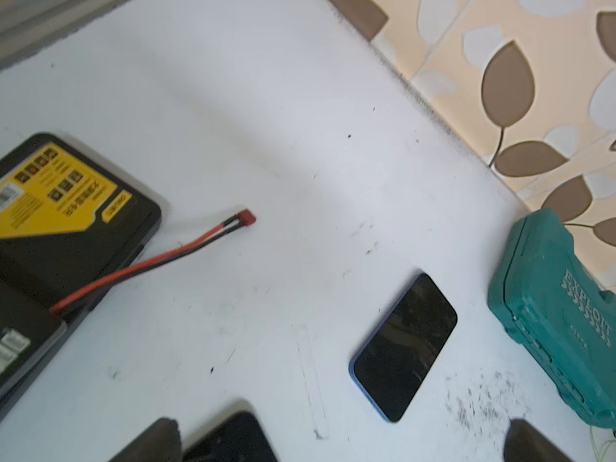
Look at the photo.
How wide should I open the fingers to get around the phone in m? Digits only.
0.071
